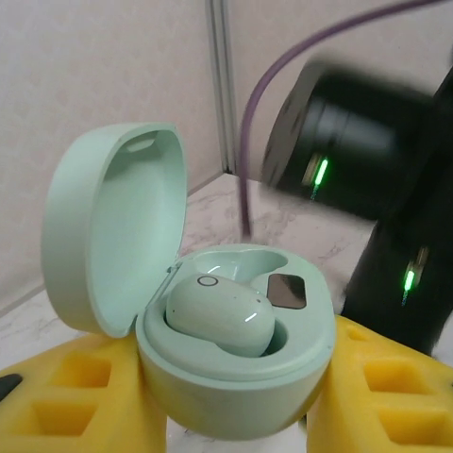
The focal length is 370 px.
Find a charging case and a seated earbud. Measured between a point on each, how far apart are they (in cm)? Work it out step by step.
Charging case: pixel (116, 203), depth ≈ 8.0 cm
Seated earbud: pixel (212, 309), depth ≈ 6.5 cm
Offset in the image plane ≈ 2.9 cm
Depth offset = 8.0 − 6.5 = 1.5 cm
Straight-line distance = √(offset in the image plane² + depth offset²) = √(2.9² + 1.5²) = 3.3 cm
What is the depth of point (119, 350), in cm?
6.8
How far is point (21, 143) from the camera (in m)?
0.527
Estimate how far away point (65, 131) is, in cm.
57.6
